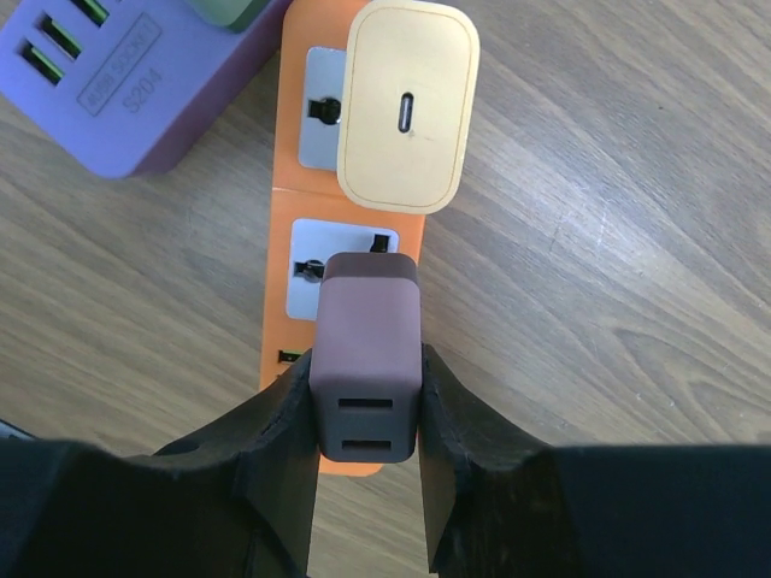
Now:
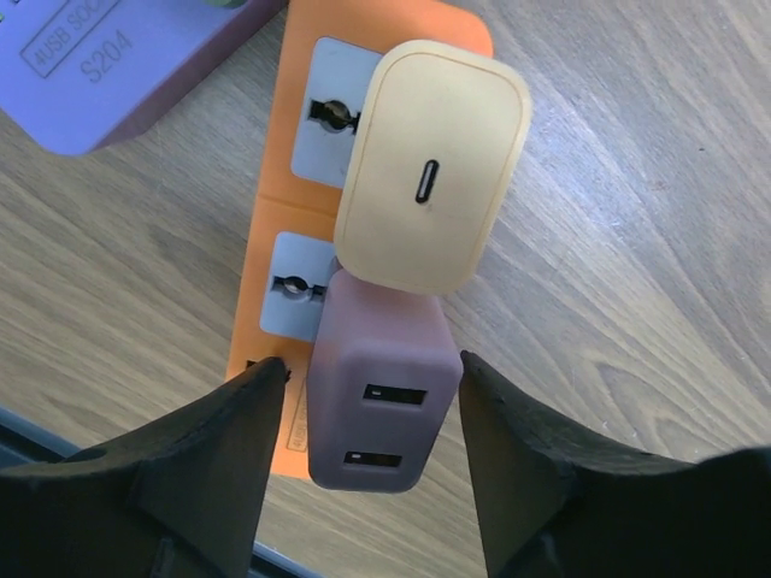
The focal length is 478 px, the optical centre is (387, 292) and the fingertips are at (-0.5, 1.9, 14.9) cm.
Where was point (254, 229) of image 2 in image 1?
[273, 221]
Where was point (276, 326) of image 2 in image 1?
[301, 311]
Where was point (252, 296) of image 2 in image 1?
[277, 285]
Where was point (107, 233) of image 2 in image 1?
[148, 262]
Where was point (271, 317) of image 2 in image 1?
[296, 303]
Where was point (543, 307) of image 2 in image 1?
[550, 279]
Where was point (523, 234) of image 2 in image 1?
[515, 209]
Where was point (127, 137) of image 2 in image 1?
[159, 172]
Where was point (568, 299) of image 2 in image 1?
[571, 267]
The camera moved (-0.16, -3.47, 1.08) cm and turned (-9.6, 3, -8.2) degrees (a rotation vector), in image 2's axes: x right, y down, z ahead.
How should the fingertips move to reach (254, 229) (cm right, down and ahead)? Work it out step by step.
In image 1: (273, 221)
Lens distortion: small
With the camera's turn undone = (273, 221) rotated by (9.6, -3, 8.2) degrees = (259, 116)
Disparity in y = 116 − 229 = -113 px
Pixels from centre = 116 − 292 = -176 px
Depth = (focal length × move down − pixels from centre × move ahead) / disparity = (478 × (-3.47) − (-176) × 1.08) / (-113) = (-1658.66 − (-190.08)) / (-113) = -1468.58 / (-113) = 13.0 cm
Right of the camera = (x − centre x) × depth / focal length = (254 − 387) × 13.0 / 478 = -3.6 cm
Down from the camera = (y − centre y) × depth / focal length = (229 − 292) × 13.0 / 478 = -1.7 cm
Offset = (right, down, depth) − fingertips = (-3.6, -1.7, 13.0) − (-0.5, 1.9, 14.9) = (-3.1, -3.6, -1.9) cm
Between the fingers? no
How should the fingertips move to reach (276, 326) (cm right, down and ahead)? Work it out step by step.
In image 1: (301, 311)
Lens distortion: small
With the camera's turn undone = (301, 311) rotated by (9.6, -3, 8.2) degrees = (278, 216)
Disparity in y = 216 − 326 = -110 px
Pixels from centre = 216 − 292 = -76 px
Depth = (focal length × move down − pixels from centre × move ahead) / disparity = (478 × (-3.47) − (-76) × 1.08) / (-110) = (-1658.66 − (-82.08)) / (-110) = -1576.58 / (-110) = 14.3 cm
Right of the camera = (x − centre x) × depth / focal length = (276 − 387) × 14.3 / 478 = -3.3 cm
Down from the camera = (y − centre y) × depth / focal length = (326 − 292) × 14.3 / 478 = 1.0 cm
Offset = (right, down, depth) − fingertips = (-3.3, 1.0, 14.3) − (-0.5, 1.9, 14.9) = (-2.8, -0.9, -0.6) cm
Between the fingers? maybe
